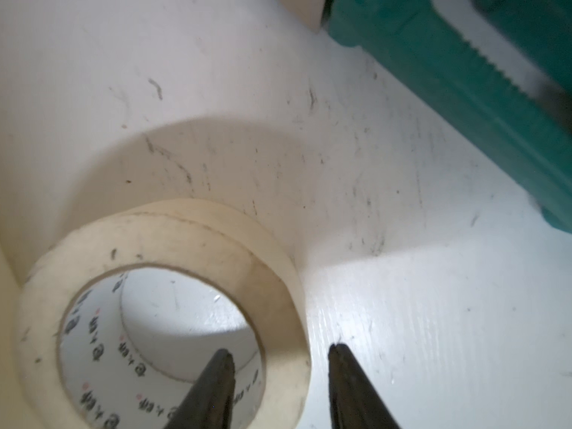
Q1. to point at the teal tool case at (470, 85) how must the gripper move in left right and up down
A1. right 2.3 inches, up 3.5 inches

Q2. How much further along its pointing direction must the tool tip go to reach the level of the teal tool case at (470, 85)?
A2. 1.0 inches

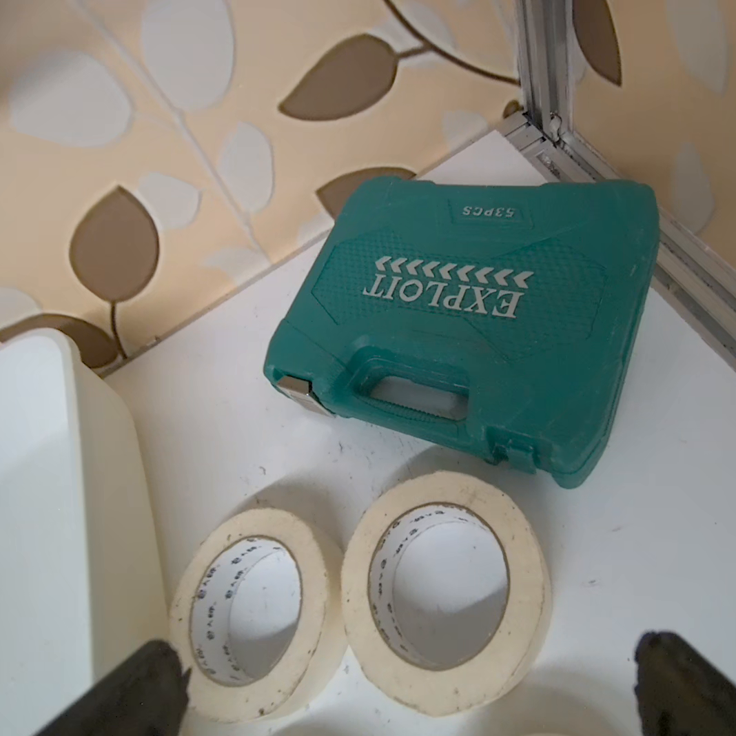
Q3. to point at the teal tool case at (476, 291) how must the gripper move in left right and up down
A3. right 1.9 inches, up 0.6 inches

Q4. How much further along its pointing direction must the tool tip go to reach the level of the teal tool case at (476, 291)?
A4. 9.5 inches

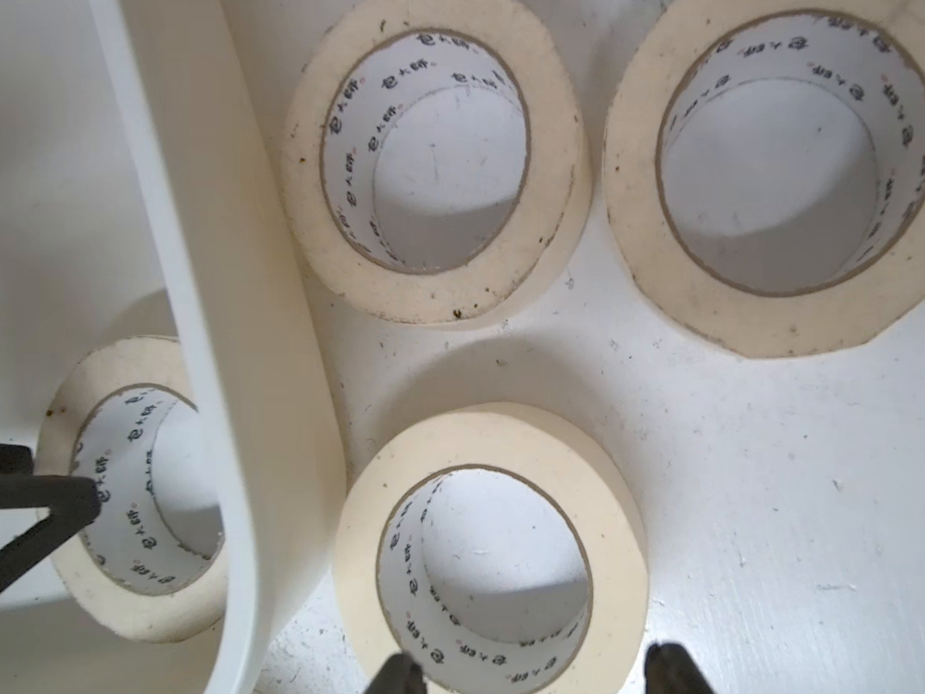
Q5. to point at the roll at (838, 18) how must the gripper move in left right and up down
A5. right 3.7 inches, up 4.4 inches

Q6. How much further along its pointing direction must the tool tip go to reach the level of the roll at (838, 18)?
A6. 5.0 inches

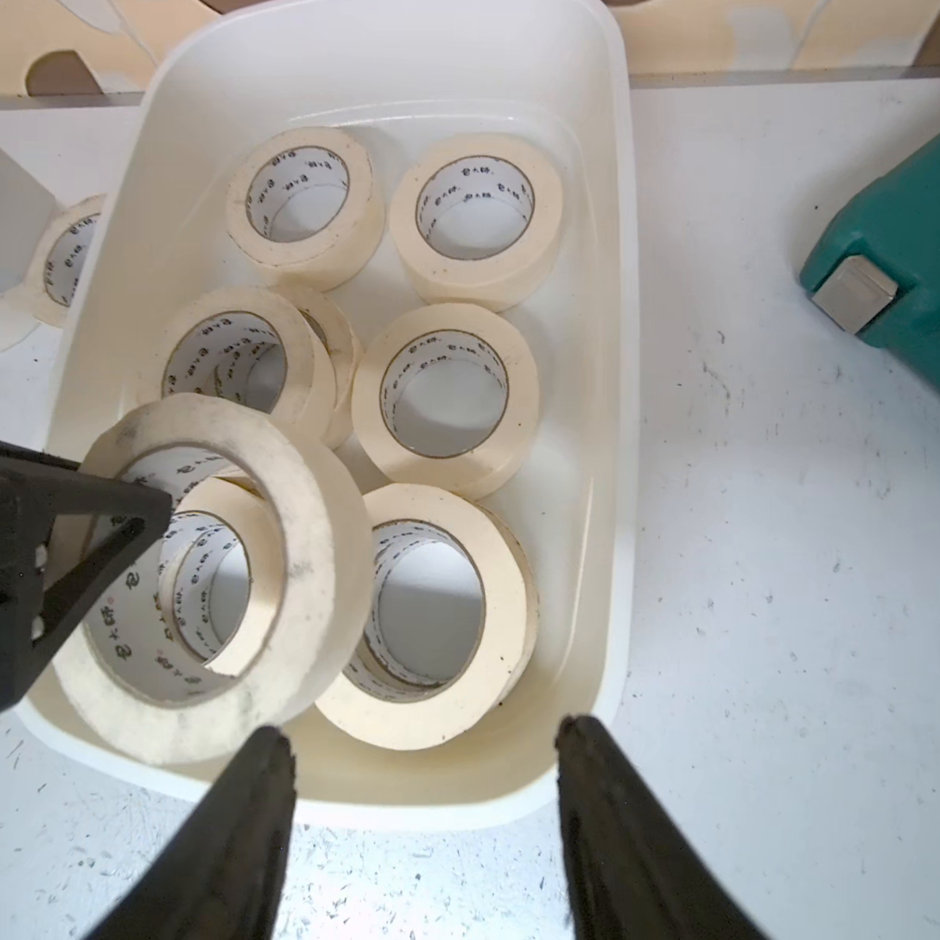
Q7. to point at the cream art tape roll at (475, 218) how must the gripper move in left right and up down
A7. right 1.8 inches, up 2.3 inches

Q8. How much further along its pointing direction must the tool tip go to reach the level of the cream art tape roll at (475, 218)?
A8. 14.7 inches

